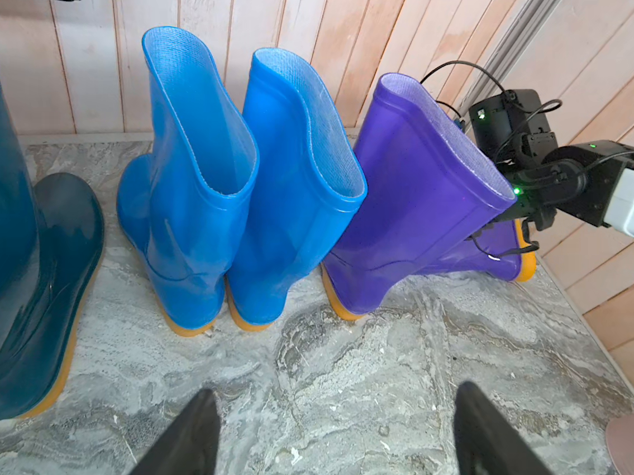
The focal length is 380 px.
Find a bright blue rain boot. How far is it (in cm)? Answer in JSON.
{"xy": [173, 233], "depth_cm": 29.4}
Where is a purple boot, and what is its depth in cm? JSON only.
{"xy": [437, 189], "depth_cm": 33.4}
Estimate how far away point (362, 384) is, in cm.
44.7
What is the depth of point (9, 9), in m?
0.420
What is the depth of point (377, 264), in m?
0.416
